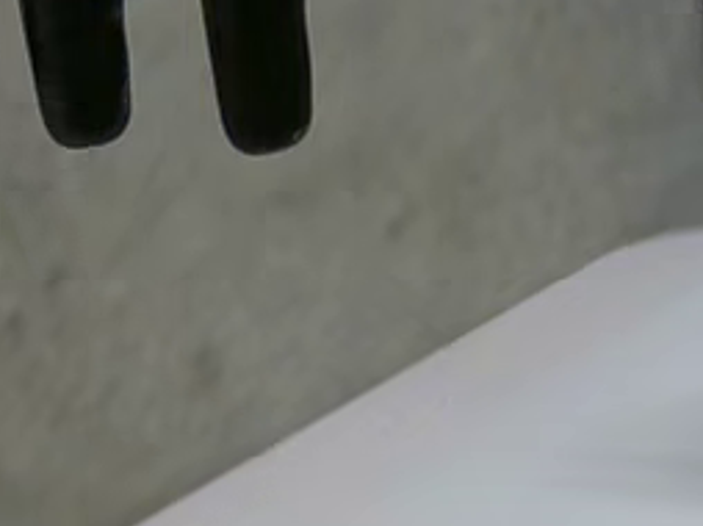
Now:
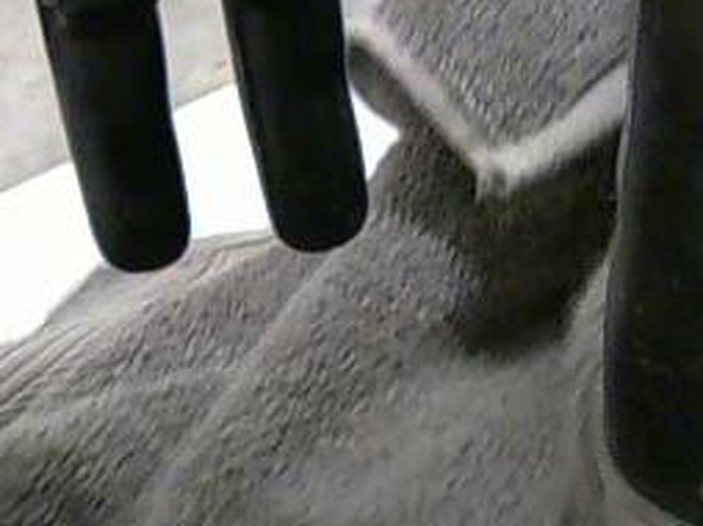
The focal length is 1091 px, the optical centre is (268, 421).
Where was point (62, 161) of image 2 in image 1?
[355, 394]
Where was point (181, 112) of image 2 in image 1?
[470, 340]
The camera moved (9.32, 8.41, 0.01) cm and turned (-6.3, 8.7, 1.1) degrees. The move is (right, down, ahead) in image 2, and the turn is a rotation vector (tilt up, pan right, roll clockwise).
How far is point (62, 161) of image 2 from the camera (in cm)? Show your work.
In image 1: (355, 394)
Lens distortion: small
Without the rotation = (355, 394) rotated by (6.3, -8.7, -1.1) degrees = (187, 273)
Shift in x = 187 − 62 = 125 px
Pixels from centre = 187 − 268 = -81 px
Depth = (focal length × move right − pixels from centre × move ahead) / shift = (1091 × 9.32 − (-81) × 0.01) / 125 = (10168.12 − (-0.81)) / 125 = 10168.93 / 125 = 81.4 cm
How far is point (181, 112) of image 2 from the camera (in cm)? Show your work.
In image 1: (470, 340)
Lens distortion: small
Without the rotation = (470, 340) rotated by (6.3, -8.7, -1.1) degrees = (301, 218)
Shift in x = 301 − 181 = 120 px
Pixels from centre = 301 − 268 = 33 px
Depth = (focal length × move right − pixels from centre × move ahead) / shift = (1091 × 9.32 − 33 × 0.01) / 120 = (10168.12 − 0.33) / 120 = 10167.79 / 120 = 84.7 cm
